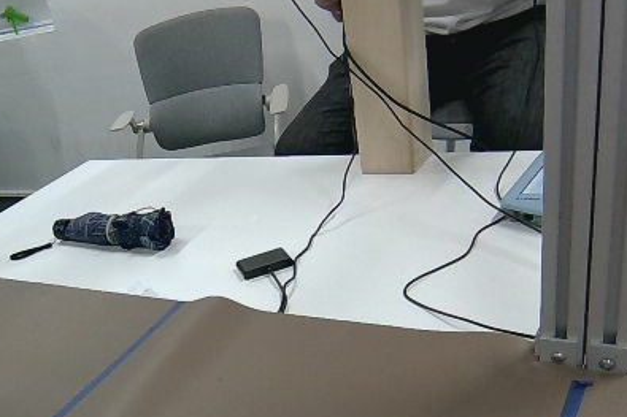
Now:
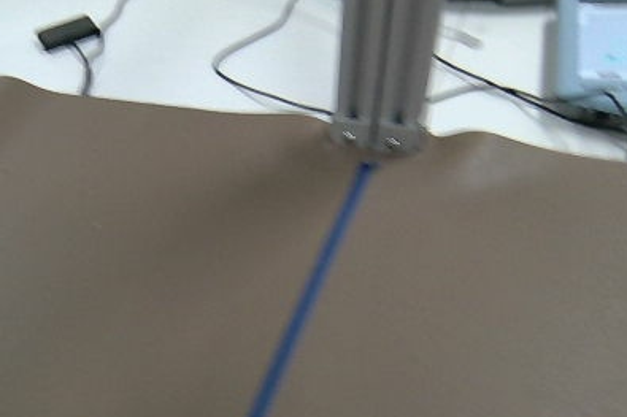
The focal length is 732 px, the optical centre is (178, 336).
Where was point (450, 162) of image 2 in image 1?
out of view
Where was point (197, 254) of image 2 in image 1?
out of view
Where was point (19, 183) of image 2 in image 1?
[232, 389]
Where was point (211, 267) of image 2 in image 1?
out of view
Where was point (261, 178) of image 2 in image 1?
[467, 392]
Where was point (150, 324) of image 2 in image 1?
out of view
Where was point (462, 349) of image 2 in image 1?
out of view
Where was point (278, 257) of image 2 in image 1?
out of view
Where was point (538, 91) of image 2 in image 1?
out of view
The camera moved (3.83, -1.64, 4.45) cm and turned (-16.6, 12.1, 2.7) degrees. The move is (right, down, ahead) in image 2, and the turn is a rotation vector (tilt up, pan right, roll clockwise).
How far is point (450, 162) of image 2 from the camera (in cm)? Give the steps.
Same point in image 1: out of view, so can't triangulate
Depth: about 53.8 cm
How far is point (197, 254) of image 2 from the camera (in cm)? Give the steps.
Same point in image 1: out of view, so can't triangulate
Depth: about 52.3 cm
